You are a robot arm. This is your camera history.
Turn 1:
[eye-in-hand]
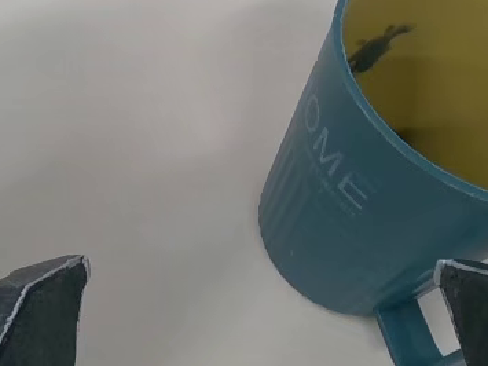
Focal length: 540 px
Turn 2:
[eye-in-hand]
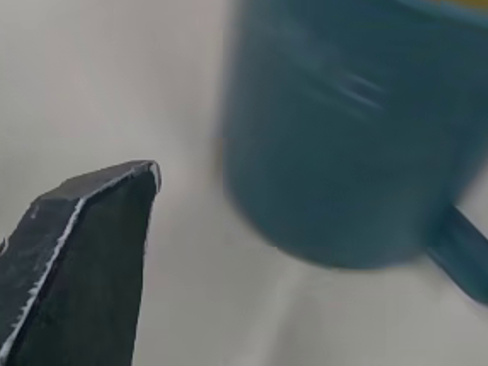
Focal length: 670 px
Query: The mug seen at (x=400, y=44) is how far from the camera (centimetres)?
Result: 11.0 cm
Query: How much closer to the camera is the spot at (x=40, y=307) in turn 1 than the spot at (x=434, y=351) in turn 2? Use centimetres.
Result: 8.8 cm
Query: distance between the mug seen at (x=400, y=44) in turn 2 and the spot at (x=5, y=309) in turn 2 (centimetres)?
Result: 7.4 cm
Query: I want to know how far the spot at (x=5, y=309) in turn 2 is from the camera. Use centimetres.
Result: 6.7 cm
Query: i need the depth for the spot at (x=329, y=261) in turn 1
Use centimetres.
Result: 17.1 cm
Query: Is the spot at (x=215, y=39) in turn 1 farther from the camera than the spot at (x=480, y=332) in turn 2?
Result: yes
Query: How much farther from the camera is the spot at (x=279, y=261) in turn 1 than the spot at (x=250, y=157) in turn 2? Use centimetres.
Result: 3.9 cm
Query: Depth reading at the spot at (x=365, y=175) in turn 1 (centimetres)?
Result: 13.8 cm
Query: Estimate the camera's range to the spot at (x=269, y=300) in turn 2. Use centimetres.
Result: 16.7 cm
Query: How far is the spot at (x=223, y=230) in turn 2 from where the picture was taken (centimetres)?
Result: 17.6 cm
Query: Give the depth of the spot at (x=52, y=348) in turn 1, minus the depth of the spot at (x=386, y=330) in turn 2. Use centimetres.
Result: -8.7 cm
